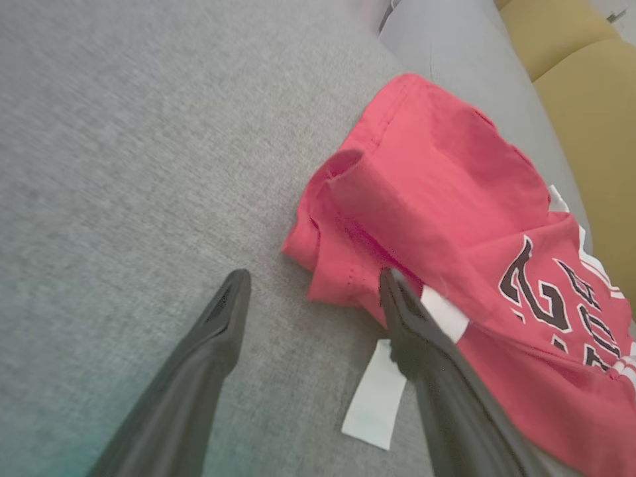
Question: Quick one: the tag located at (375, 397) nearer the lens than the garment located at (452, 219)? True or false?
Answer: True

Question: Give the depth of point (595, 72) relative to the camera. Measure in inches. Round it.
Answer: Depth: 43 inches.

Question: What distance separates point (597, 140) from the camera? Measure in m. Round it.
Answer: The camera is 0.91 meters from point (597, 140).

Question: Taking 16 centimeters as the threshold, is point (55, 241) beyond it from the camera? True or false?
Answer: False

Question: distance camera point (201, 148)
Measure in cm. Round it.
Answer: Roughly 12 centimeters.

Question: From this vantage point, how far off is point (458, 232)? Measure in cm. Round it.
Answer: It's 19 centimeters away.

